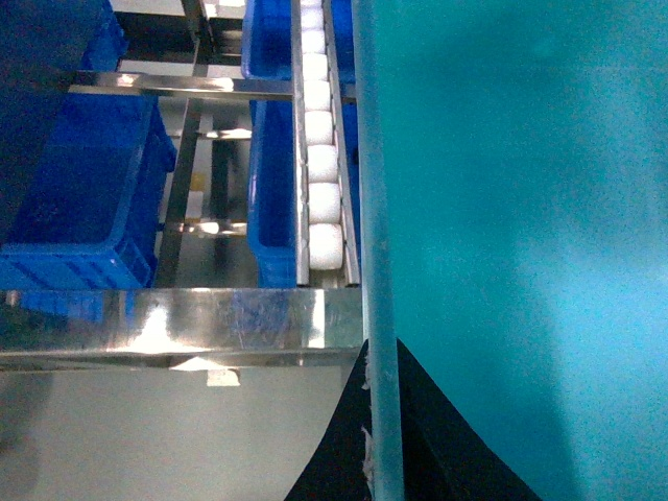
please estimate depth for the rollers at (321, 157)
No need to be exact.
33 centimetres

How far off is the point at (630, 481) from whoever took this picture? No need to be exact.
15 centimetres

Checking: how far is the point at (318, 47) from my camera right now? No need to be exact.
38 centimetres

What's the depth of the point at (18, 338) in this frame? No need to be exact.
23 centimetres

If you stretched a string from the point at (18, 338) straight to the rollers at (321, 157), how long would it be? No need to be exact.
23 centimetres

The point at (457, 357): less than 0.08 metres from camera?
nope

